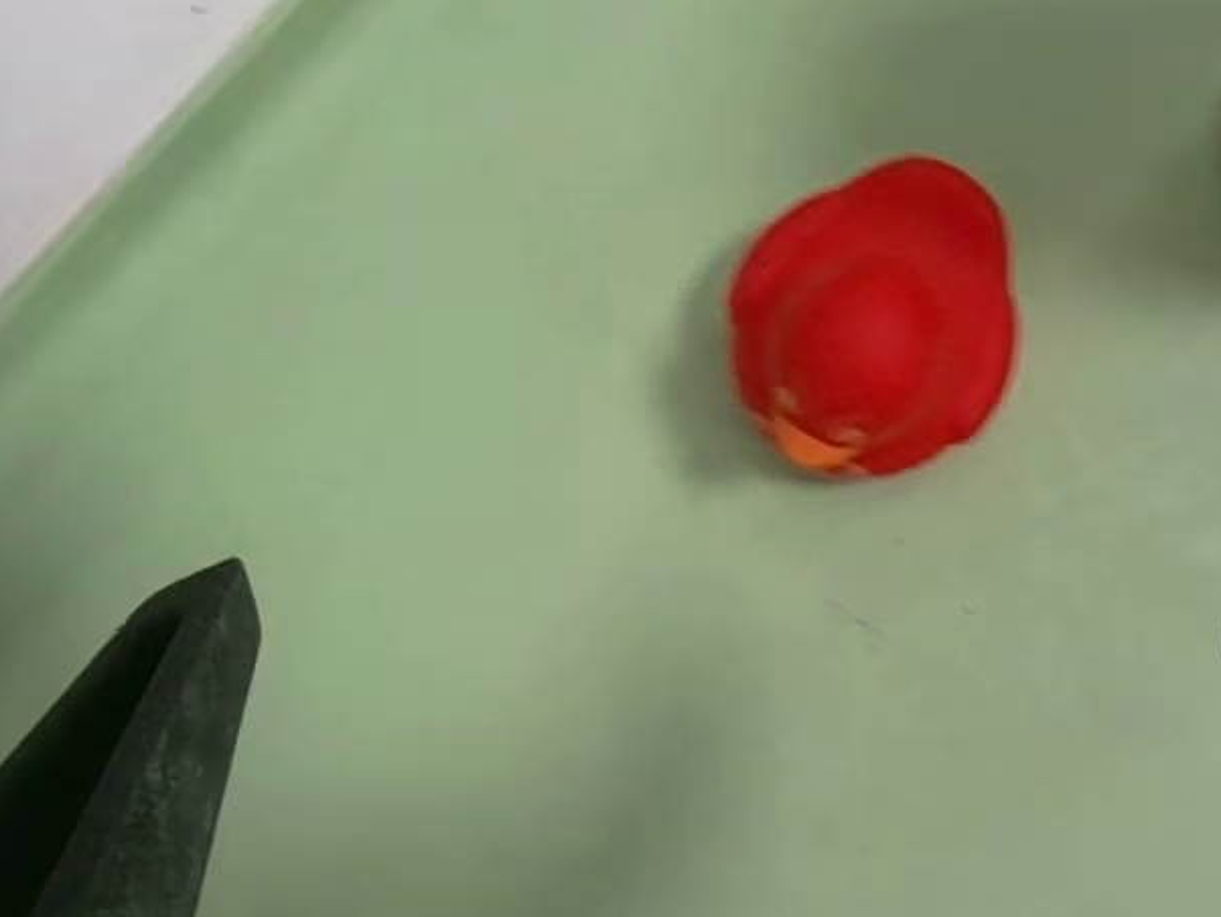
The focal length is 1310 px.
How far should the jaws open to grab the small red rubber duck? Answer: Approximately 4.3 cm.
